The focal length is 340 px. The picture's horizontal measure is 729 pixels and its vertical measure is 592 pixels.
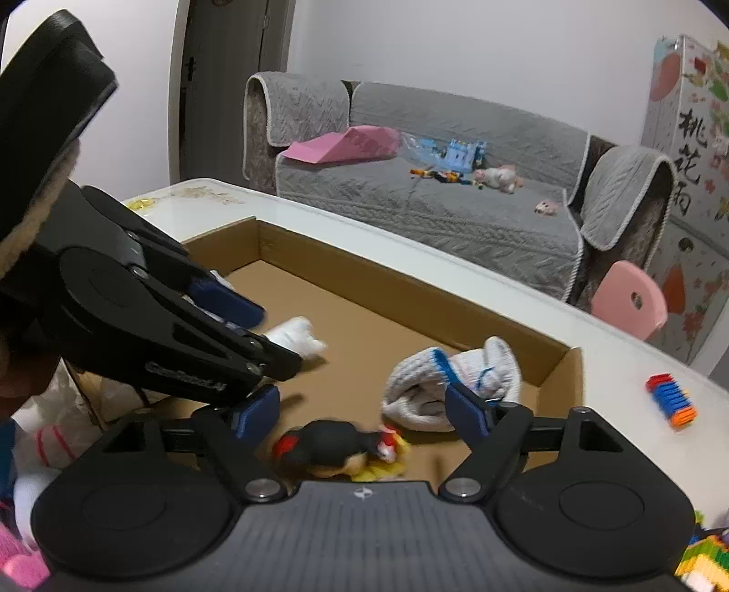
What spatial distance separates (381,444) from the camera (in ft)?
0.524

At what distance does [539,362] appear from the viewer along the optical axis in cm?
23.3

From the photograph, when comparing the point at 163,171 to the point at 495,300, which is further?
the point at 163,171

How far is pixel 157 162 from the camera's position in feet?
4.151

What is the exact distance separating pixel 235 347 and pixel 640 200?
3.250 feet

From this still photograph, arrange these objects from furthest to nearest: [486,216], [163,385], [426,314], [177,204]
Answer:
[486,216], [177,204], [426,314], [163,385]

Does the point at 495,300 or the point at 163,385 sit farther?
the point at 495,300

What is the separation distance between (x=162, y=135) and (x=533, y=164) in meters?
1.648

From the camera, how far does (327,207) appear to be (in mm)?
1185

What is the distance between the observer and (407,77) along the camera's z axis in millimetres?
1403

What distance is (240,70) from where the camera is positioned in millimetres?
1650

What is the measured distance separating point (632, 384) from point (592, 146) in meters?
1.294

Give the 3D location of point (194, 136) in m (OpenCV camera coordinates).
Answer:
(-1.248, -1.299, 2.044)

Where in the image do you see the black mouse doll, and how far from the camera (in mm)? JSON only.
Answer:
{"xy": [328, 446], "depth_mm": 151}

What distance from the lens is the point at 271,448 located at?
16.9 cm

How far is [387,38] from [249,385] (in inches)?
74.33

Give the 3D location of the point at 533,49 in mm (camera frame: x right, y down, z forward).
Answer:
(765, -1186, 1042)

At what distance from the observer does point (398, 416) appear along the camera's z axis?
0.185m
